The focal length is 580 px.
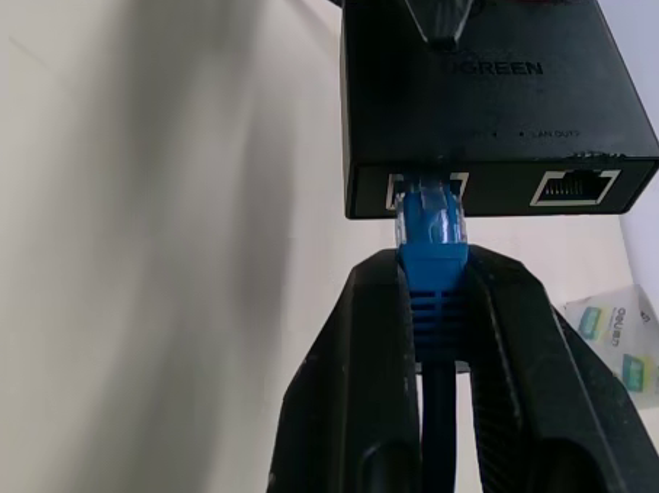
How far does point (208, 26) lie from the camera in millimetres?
218

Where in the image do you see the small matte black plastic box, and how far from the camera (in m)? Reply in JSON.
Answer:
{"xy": [488, 108], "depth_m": 0.112}

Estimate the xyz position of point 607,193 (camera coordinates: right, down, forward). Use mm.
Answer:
(61, -11, 120)

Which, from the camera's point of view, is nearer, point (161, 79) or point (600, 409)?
point (600, 409)

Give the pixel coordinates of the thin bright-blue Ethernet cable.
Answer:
(433, 248)

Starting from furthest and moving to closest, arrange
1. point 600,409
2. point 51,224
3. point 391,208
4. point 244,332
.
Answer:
point 244,332 > point 51,224 > point 391,208 > point 600,409

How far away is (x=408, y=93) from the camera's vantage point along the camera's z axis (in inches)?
4.34

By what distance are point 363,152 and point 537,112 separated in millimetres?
39

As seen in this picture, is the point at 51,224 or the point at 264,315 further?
the point at 264,315

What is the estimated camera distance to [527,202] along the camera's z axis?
0.122m

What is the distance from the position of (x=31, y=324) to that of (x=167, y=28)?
0.116 m

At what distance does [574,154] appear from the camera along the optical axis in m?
0.110

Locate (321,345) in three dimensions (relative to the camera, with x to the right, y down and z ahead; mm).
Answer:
(-1, 12, 74)

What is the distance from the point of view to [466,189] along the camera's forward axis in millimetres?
119

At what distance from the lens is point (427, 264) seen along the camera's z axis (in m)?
0.091

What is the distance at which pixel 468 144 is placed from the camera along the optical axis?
107 millimetres

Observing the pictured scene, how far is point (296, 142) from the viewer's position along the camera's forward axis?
0.791ft
